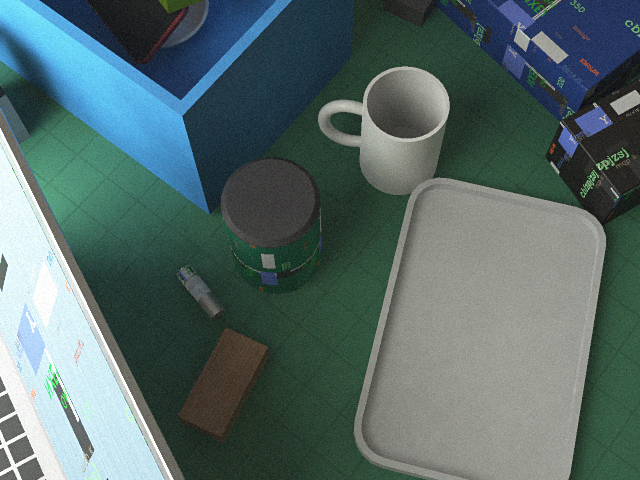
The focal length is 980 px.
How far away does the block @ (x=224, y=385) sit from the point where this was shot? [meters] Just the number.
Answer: 0.753
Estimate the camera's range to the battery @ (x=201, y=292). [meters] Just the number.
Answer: 0.793
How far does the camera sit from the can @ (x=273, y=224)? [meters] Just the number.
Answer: 0.711
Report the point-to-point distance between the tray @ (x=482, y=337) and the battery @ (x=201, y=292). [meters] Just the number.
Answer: 0.231
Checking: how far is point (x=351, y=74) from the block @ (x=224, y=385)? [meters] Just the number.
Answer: 0.312
